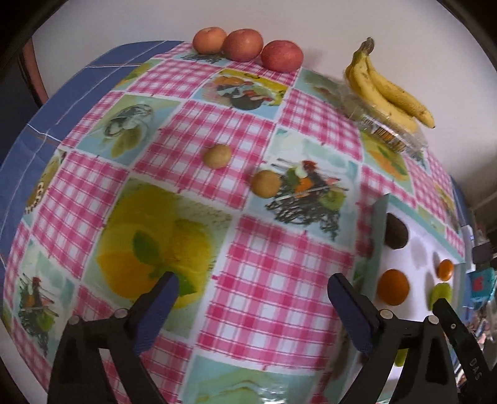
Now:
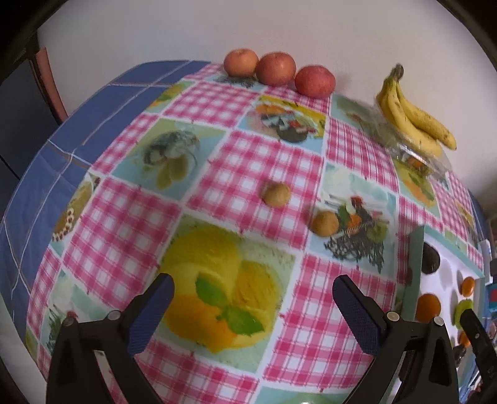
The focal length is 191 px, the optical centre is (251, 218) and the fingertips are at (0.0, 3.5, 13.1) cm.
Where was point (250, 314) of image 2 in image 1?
[182, 274]
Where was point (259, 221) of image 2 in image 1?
[198, 182]
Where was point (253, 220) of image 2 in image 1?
[192, 181]
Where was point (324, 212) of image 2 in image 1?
[265, 171]
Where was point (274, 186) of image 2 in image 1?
[214, 147]
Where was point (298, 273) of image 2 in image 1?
[234, 233]
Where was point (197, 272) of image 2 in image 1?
[135, 231]
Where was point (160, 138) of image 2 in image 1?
[121, 112]
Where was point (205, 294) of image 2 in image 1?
[140, 252]
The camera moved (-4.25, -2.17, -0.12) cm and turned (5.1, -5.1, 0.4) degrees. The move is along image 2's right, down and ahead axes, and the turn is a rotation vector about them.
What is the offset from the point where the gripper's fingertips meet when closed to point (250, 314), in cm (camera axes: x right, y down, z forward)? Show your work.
In image 1: (182, 274)
Lens distortion: too large to triangulate
Estimated depth ~ 14.4 cm
Right of the camera ~ -0.1 cm
Down from the camera ~ 8.0 cm
Offset = (right, down, depth) - fingertips = (-0.1, 8.0, 14.4) - (0.0, 3.5, 13.1) = (-0.1, 4.5, 1.3) cm
Between the fingers? no
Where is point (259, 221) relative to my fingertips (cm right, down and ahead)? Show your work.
In image 1: (198, 182)
Lens distortion: small
Without the rotation = (198, 182) rotated by (-5.1, 5.1, -0.4) degrees = (216, 200)
Disparity in x = 216 - 259 = -43 px
Pixels from centre = 216 - 251 = -35 px
Depth = (focal length * move right - pixels from centre * move ahead) / disparity = (191 * (-4.25) - (-35) * (-0.12)) / (-43) = (-811.75 - 4.2) / (-43) = -815.95 / (-43) = 19.0 cm
Right of the camera = (x - centre x) * depth / focal length = (259 - 251) * 19.0 / 191 = 0.8 cm
Down from the camera = (y - centre y) * depth / focal length = (221 - 218) * 19.0 / 191 = 0.3 cm
Offset = (right, down, depth) - fingertips = (0.8, 0.3, 19.0) - (0.0, 3.5, 13.1) = (0.8, -3.2, 5.9) cm
Between the fingers? no
